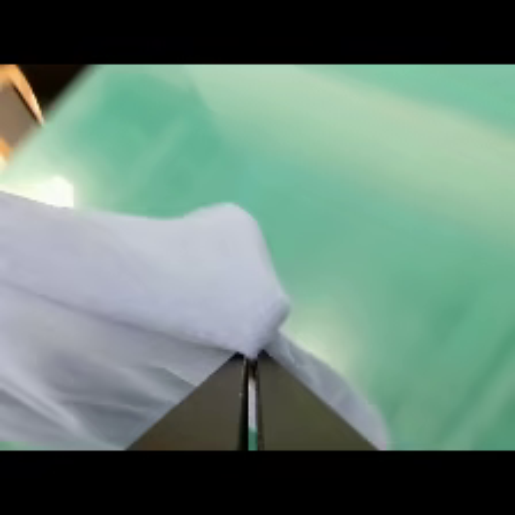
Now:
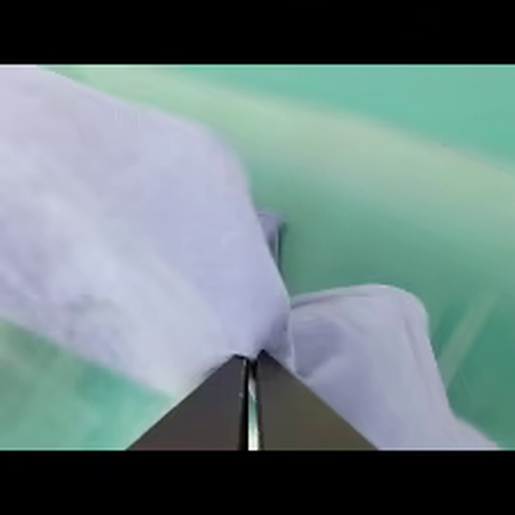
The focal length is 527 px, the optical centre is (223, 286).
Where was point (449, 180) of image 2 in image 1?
out of view
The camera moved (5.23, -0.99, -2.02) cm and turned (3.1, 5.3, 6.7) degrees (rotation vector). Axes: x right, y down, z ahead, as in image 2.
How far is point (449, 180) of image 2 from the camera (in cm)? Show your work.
Match in image 1: out of view, so can't triangulate
Depth ≈ 49.9 cm
